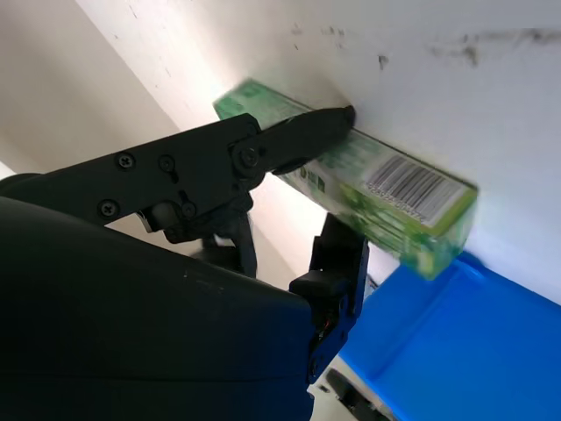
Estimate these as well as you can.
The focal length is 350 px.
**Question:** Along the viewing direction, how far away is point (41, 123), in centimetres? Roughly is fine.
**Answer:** about 62 cm

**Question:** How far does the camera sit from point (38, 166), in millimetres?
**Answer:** about 665 mm

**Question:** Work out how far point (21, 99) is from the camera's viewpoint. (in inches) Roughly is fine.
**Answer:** about 23 in

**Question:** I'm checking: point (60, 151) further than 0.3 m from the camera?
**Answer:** yes

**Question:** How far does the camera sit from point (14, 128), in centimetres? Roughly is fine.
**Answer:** about 61 cm

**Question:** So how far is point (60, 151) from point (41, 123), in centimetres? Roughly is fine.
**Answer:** about 6 cm

